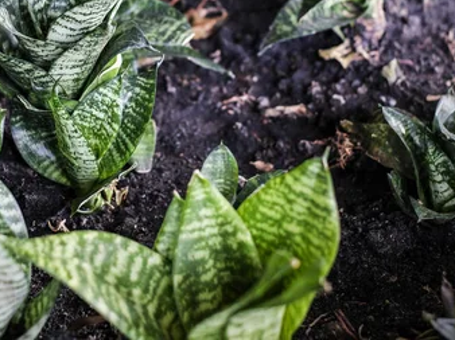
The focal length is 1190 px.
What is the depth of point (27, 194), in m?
0.76
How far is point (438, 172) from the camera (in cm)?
73.2
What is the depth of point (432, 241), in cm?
74.9
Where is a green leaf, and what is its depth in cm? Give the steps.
Location: (210, 254)
Edge pixels: (207, 316), (210, 183)
Size in pixels = sqrt((210 - 207)**2 + (316 - 183)**2) = 133 px
Real size ~ 7.0 cm
Depth = focal length * real size / size in pixels = 1190 * 7.0 / 133 = 62.6 cm
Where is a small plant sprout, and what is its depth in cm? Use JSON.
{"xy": [67, 43], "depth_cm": 71.1}
